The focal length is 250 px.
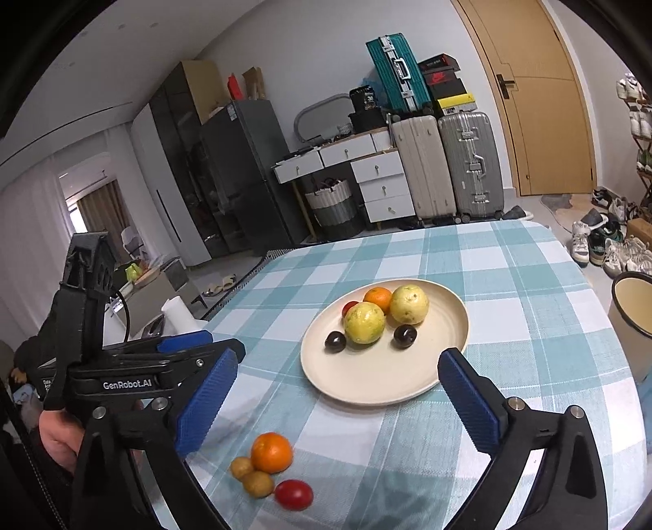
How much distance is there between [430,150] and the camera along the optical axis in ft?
4.41

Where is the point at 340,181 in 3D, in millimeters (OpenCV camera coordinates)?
(18, -763, 1784)

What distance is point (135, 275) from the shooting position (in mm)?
1090

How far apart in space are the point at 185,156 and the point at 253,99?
37.92 inches

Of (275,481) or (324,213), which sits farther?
(324,213)

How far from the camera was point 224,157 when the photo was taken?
6.146 ft

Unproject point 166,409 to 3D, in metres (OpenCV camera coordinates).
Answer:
(-0.058, 0.043, 0.062)

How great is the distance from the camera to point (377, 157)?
1514mm

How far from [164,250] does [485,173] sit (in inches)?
144.22

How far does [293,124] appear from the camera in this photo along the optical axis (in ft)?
6.31

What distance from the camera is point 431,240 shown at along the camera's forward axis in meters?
0.48

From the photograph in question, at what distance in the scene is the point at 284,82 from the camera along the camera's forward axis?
1.74 m

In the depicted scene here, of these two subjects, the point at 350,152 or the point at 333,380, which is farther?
the point at 350,152

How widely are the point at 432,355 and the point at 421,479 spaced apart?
13.2 cm

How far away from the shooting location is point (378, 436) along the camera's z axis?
0.19 metres

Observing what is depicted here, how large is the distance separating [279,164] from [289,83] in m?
0.91

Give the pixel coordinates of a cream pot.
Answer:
(632, 310)

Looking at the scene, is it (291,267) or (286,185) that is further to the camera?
(286,185)
